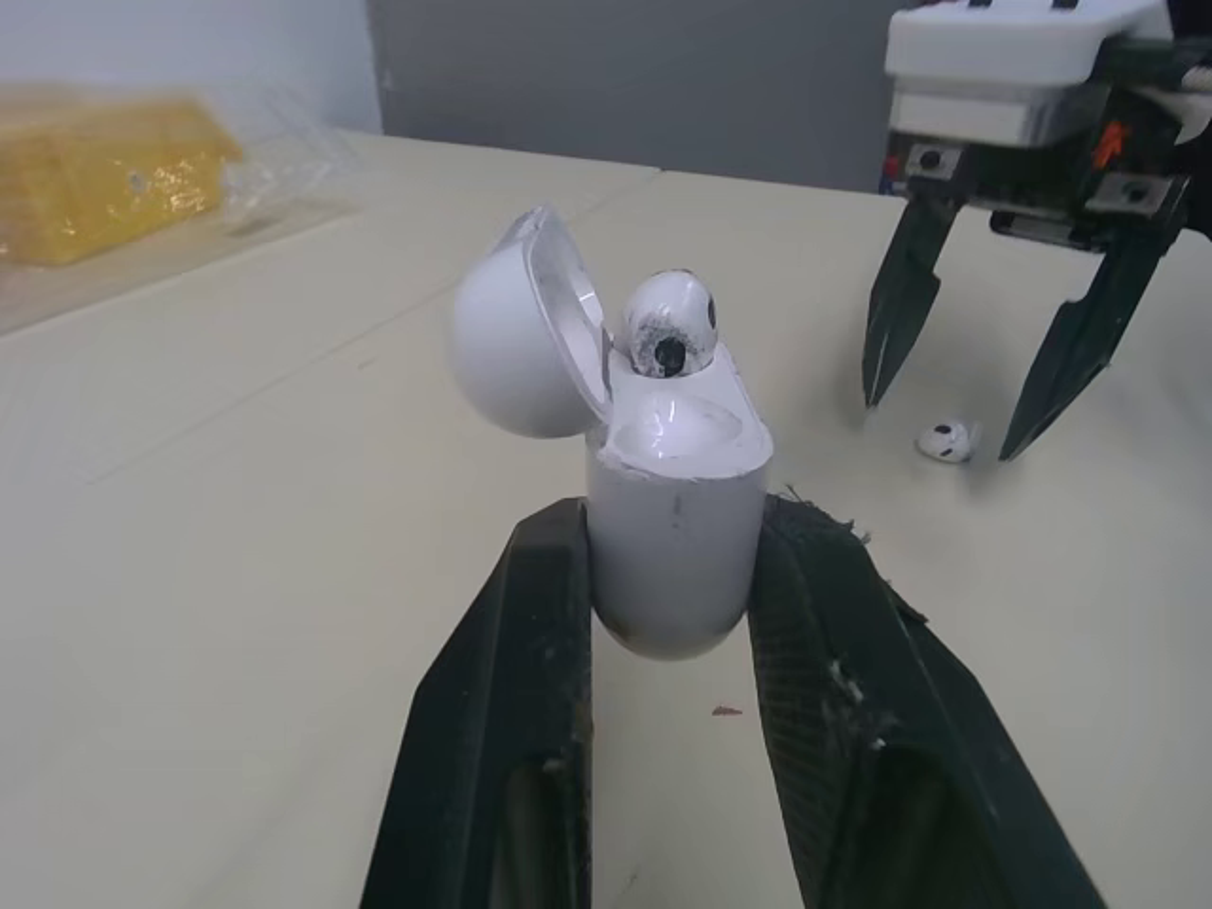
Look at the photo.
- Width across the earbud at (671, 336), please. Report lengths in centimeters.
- 1.0 cm
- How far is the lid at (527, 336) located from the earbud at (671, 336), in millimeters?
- 17 mm
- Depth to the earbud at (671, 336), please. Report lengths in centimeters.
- 8.1 cm
